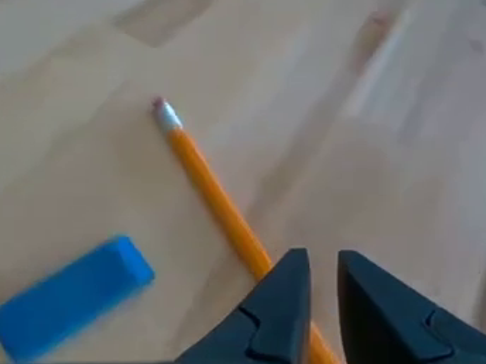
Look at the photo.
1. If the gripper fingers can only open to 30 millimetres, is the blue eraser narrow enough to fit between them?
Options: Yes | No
Yes
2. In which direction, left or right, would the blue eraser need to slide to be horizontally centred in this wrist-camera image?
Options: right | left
right
